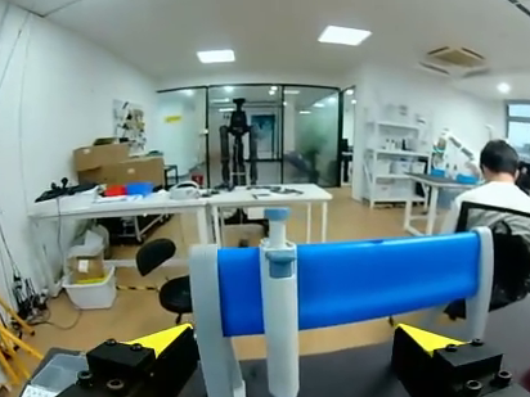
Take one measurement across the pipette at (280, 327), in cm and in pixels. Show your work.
Actual size ≈ 2.3 cm
Edge pixels: (263, 328), (297, 327)
Size in pixels = √((297 − 263)² + (328 − 327)²) = 34 px
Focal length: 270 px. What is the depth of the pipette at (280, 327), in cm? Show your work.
Distance = focal length × actual size ÷ size in pixels = 270 × 2.3 ÷ 34 = 18.3 cm
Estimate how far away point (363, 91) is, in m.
4.20
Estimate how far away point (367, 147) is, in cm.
450.4
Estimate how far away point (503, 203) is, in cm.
85.2
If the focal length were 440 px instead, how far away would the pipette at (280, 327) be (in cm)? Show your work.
Distance = focal length × actual size ÷ size in pixels = 440 × 2.3 ÷ 34 = 29.8 cm
